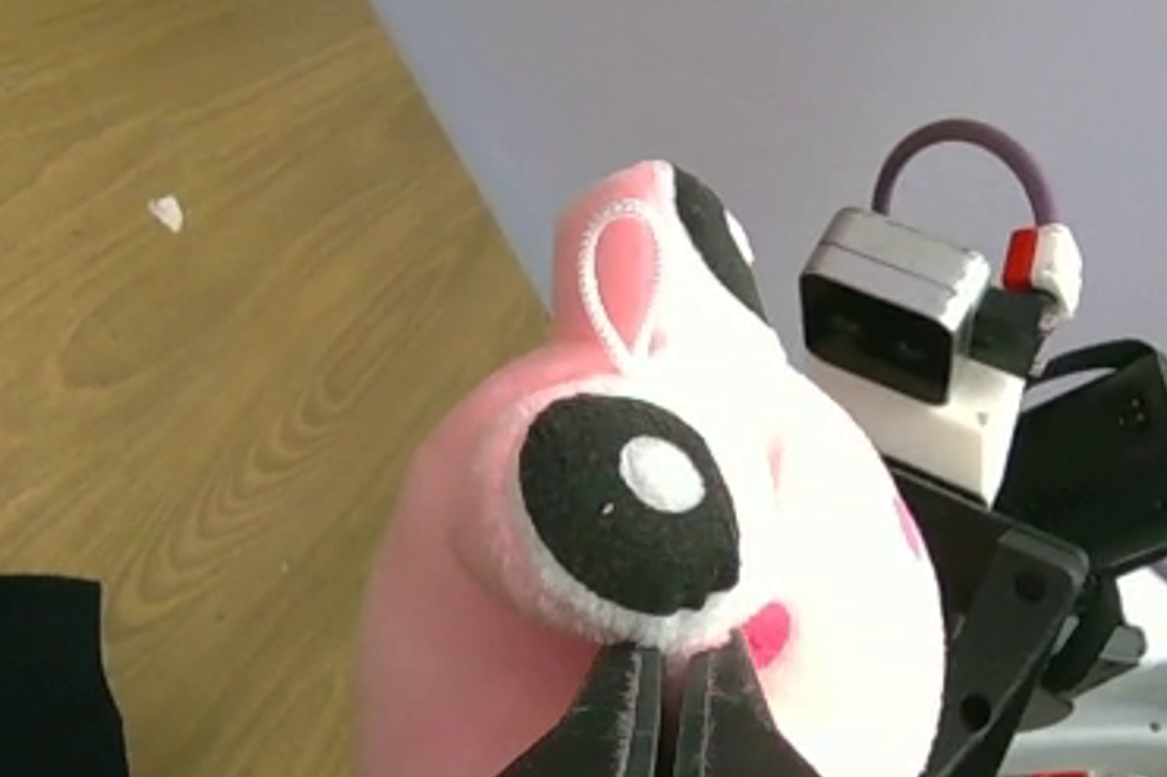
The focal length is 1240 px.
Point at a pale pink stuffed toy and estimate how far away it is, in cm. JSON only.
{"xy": [649, 482], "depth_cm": 13.9}
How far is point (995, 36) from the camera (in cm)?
70.5
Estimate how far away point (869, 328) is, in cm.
31.1
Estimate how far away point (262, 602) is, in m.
0.457
